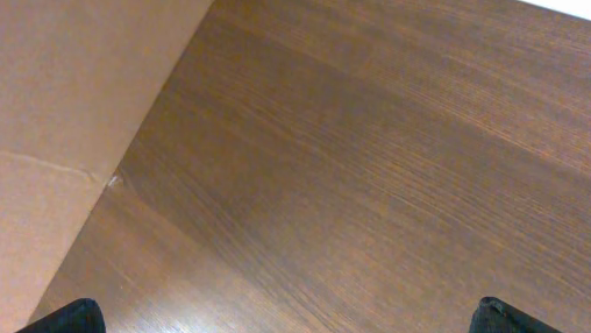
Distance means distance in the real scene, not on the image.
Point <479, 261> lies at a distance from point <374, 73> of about 24 centimetres.
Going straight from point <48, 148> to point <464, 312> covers 50 centimetres.
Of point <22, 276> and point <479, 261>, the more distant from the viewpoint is point <22, 276>.
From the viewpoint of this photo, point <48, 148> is 45 centimetres away.
